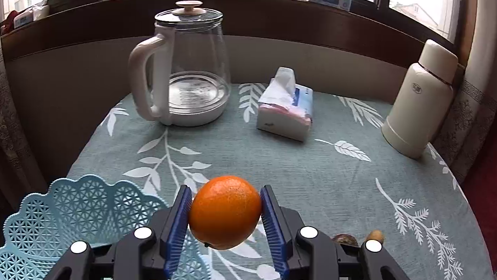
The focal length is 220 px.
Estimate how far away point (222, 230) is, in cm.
9.9
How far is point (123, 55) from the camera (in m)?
0.534
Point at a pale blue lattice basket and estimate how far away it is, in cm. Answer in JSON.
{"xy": [94, 211], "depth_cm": 20.4}
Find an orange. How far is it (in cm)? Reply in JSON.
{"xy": [227, 206], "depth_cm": 10.1}
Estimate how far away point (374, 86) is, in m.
0.575
